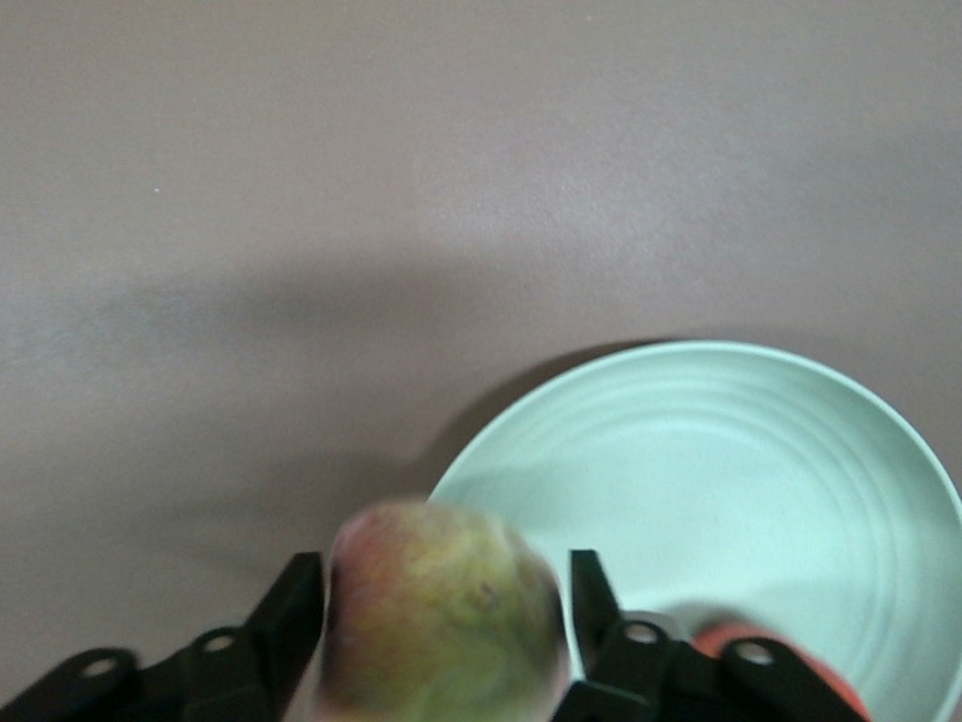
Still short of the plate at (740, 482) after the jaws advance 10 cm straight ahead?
Nope
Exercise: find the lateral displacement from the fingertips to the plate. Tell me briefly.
11.2 cm to the right.
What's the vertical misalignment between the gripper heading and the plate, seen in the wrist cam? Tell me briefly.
Estimate: 0.6 cm up.
